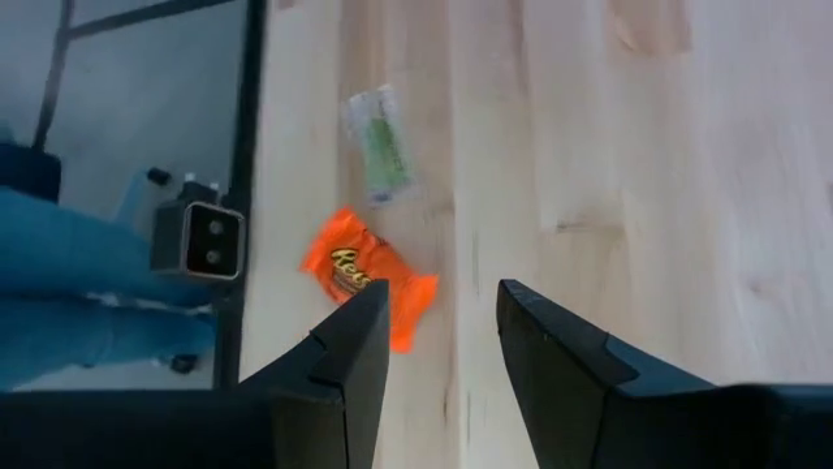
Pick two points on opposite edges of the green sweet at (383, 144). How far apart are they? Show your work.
True span ~ 2.7 cm
Edge pixels: (360, 150), (401, 140)
Span in pixels = sqrt((401 - 360)**2 + (150 - 140)**2) = 42 px
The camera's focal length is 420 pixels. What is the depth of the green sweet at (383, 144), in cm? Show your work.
Depth = focal length * true span / span in pixels = 420 * 2.7 / 42 = 27.0 cm
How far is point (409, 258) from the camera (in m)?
0.25
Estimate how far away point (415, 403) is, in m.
0.23
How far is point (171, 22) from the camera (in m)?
1.62
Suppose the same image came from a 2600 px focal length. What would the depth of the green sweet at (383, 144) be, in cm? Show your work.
Depth = focal length * true span / span in pixels = 2600 * 2.7 / 42 = 167.1 cm
